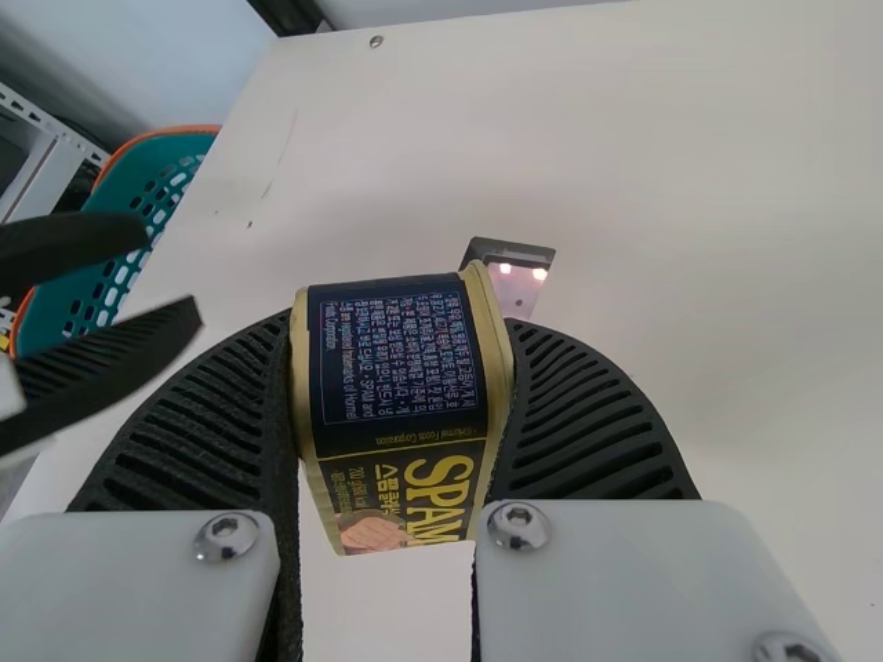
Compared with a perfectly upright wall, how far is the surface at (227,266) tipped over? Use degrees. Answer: 90°
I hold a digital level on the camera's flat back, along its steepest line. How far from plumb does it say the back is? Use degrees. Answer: 55°
